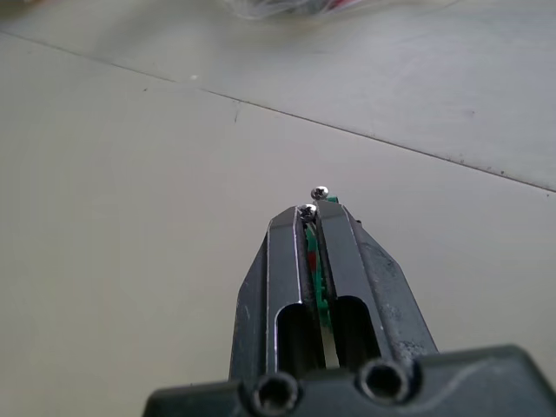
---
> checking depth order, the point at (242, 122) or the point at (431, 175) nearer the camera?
the point at (431, 175)
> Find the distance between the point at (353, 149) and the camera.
approx. 14.6 centimeters
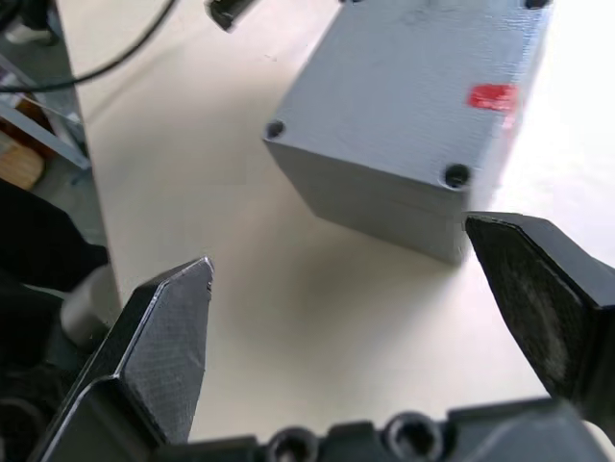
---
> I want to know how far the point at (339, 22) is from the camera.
approx. 14.2 centimeters
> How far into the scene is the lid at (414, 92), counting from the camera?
approx. 11.8 centimeters
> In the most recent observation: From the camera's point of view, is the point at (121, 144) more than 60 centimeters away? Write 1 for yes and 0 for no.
0
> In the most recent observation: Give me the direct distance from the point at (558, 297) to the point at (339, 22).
approx. 12.2 centimeters
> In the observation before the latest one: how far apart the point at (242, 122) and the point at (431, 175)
approx. 9.0 centimeters
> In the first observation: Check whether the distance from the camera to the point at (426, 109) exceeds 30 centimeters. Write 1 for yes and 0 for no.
0
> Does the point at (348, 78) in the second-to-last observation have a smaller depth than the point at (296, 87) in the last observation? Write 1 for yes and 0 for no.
0
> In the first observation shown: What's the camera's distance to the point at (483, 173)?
approx. 12.9 centimeters
